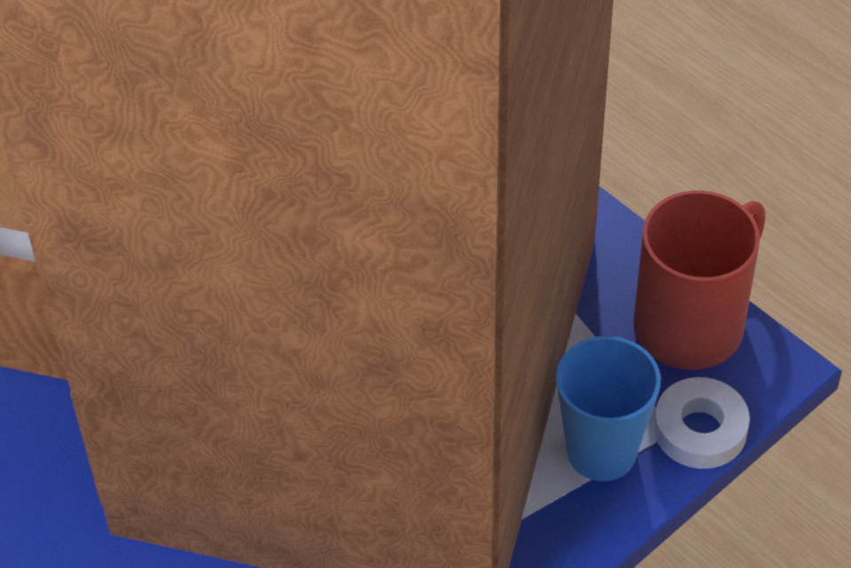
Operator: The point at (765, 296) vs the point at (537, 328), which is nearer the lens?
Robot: The point at (537, 328)
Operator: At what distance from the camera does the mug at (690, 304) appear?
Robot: About 1.5 m
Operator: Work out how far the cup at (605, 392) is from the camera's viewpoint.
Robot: About 1.5 m
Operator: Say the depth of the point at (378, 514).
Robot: About 1.4 m
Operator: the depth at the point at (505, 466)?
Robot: About 1.3 m
